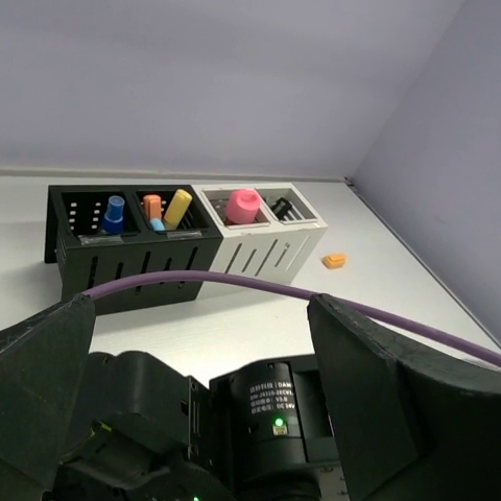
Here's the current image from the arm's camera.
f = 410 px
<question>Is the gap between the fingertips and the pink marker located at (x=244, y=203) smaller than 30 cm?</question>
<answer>nope</answer>
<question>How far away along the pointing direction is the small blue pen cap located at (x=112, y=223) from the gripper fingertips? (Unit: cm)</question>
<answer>23.6</answer>
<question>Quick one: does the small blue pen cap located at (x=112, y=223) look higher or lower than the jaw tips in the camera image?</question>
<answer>higher</answer>
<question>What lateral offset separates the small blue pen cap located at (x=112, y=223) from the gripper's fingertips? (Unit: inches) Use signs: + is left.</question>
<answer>4.3</answer>
